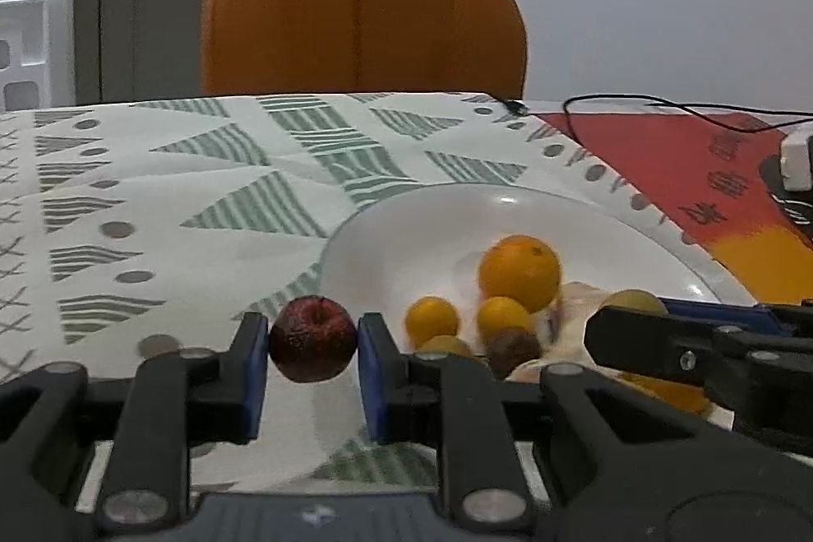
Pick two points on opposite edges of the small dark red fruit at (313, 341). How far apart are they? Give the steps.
Real size: about 2.1 cm
Endpoints: (313, 294), (313, 382)
Size in pixels = 382 - 294 = 88 px
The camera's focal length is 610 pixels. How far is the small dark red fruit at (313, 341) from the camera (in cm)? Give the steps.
Depth = focal length * real size / size in pixels = 610 * 2.1 / 88 = 14.6 cm
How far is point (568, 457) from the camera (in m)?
0.08
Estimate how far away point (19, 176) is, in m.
0.35
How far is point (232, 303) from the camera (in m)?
0.28
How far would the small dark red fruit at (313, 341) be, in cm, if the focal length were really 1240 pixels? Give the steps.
Depth = focal length * real size / size in pixels = 1240 * 2.1 / 88 = 29.6 cm
